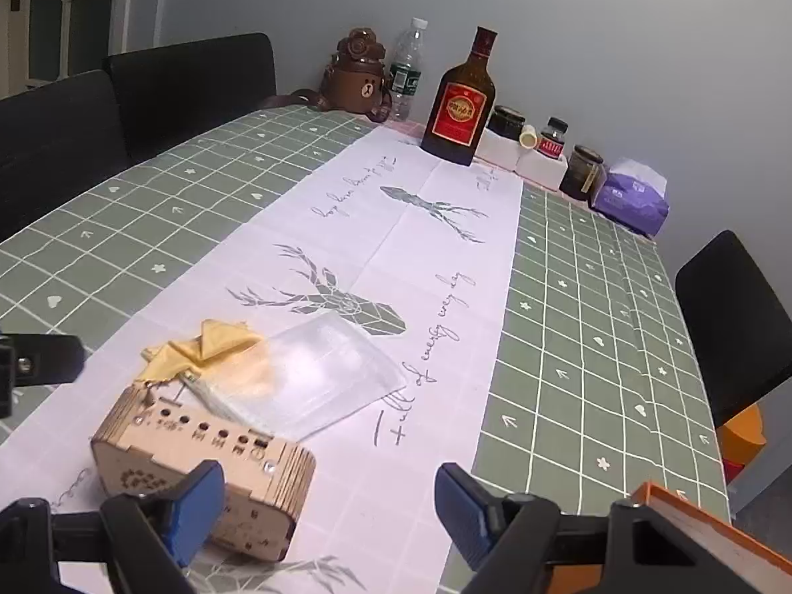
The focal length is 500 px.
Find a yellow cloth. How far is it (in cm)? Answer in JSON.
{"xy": [170, 359], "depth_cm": 36.2}
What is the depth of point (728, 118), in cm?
68.5
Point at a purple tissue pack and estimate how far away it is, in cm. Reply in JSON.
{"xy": [625, 199], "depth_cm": 81.4}
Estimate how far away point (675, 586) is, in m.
0.053
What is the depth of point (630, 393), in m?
0.469
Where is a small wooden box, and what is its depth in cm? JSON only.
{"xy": [151, 440], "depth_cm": 23.7}
